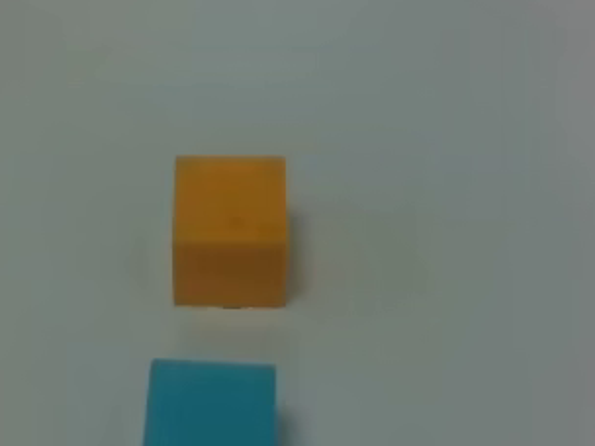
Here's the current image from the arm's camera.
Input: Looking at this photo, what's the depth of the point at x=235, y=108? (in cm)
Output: 51
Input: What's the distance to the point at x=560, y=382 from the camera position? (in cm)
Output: 43
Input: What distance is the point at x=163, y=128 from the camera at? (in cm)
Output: 50
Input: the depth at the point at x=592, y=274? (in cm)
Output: 46
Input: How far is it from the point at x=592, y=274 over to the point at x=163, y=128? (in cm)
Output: 18
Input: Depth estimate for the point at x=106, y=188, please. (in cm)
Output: 47
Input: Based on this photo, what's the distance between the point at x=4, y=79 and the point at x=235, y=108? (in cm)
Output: 10
